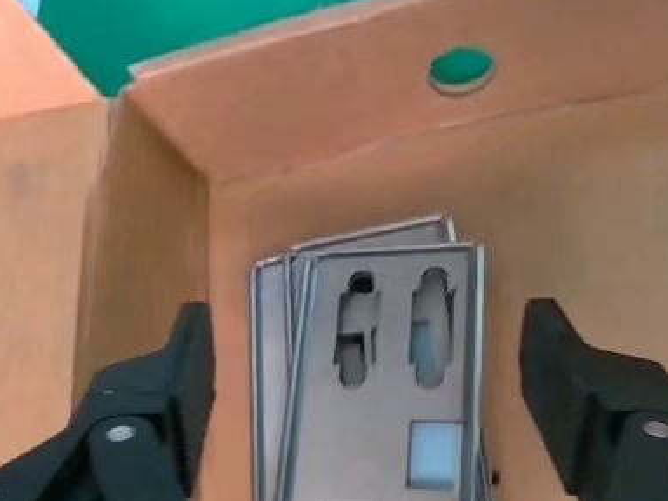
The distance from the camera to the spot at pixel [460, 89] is 213 millimeters.
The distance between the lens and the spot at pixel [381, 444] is 173 millimeters.
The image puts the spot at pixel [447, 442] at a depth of 170 millimeters.
